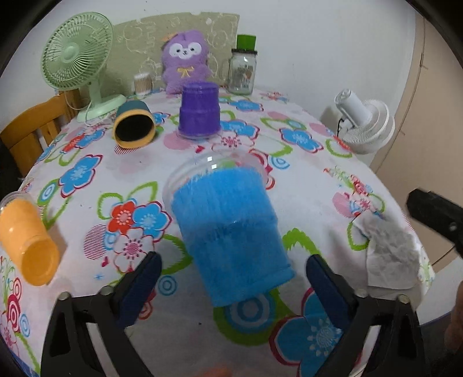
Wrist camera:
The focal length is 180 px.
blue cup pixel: (231, 232)
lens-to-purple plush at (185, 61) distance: 361mm
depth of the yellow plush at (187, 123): no yellow plush visible
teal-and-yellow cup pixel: (134, 125)
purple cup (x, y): (199, 109)
